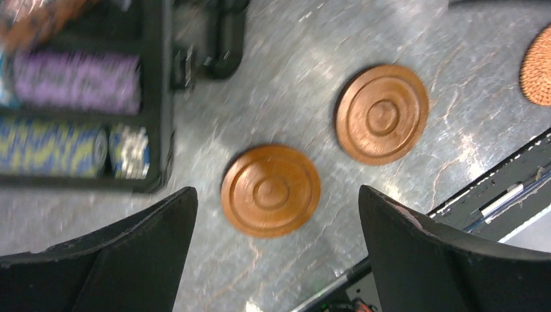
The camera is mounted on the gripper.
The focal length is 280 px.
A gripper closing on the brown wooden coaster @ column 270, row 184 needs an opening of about four inches.
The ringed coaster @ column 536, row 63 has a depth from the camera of thirteen inches.
